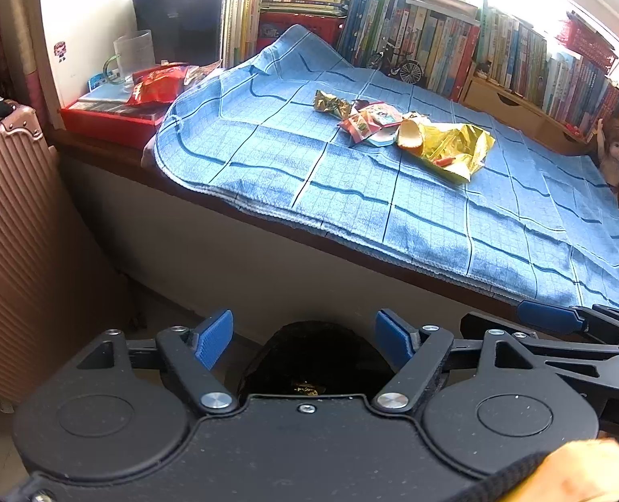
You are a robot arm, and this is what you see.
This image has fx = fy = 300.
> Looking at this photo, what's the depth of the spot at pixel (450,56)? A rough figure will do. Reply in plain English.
From the lens, the spot at pixel (450,56) is about 62 cm away.
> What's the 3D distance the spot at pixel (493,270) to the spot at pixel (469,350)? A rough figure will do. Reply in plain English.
The estimated distance from the spot at pixel (469,350) to the spot at pixel (493,270) is 28 cm.
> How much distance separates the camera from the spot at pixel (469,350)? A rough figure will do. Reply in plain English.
The spot at pixel (469,350) appears at a camera distance of 9 cm.
